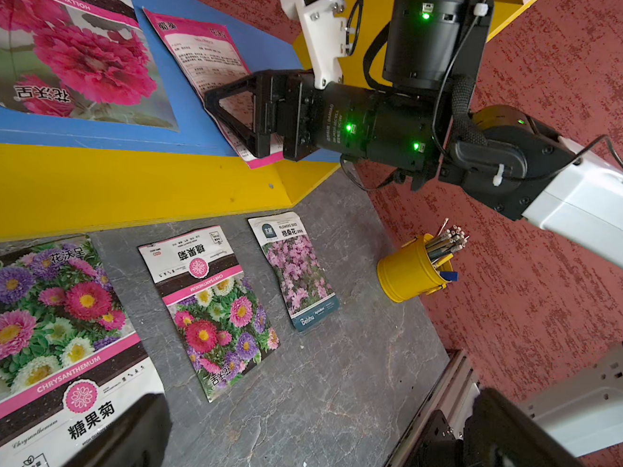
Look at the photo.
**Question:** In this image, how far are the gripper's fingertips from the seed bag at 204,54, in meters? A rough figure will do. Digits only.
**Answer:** 0.34

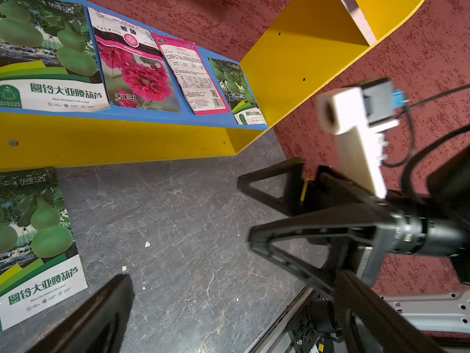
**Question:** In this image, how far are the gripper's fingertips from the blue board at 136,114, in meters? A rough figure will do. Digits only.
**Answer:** 0.27

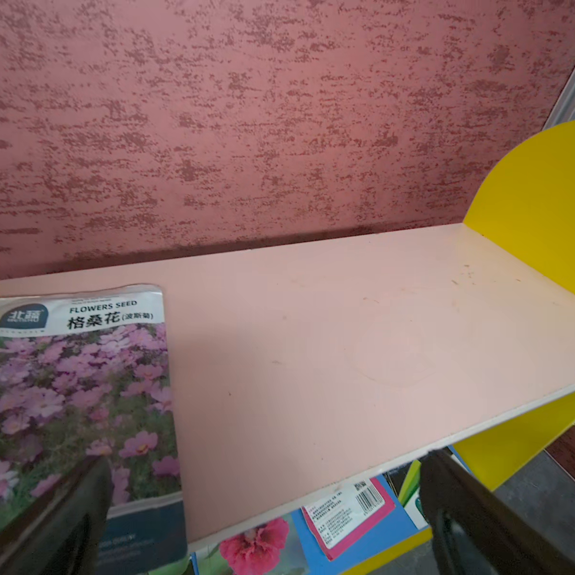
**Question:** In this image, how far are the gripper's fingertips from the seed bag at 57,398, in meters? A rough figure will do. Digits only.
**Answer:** 0.13

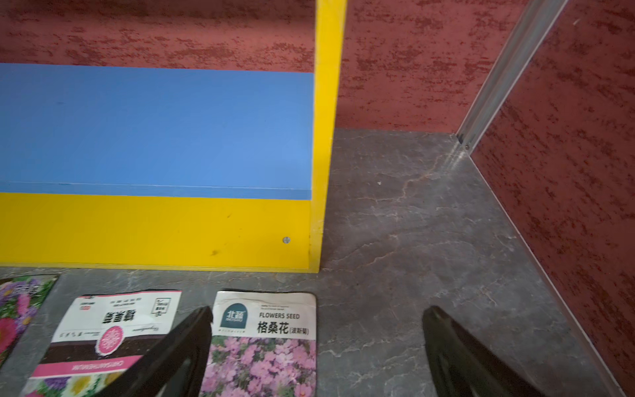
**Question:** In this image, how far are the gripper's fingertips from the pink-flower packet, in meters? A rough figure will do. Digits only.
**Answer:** 0.16

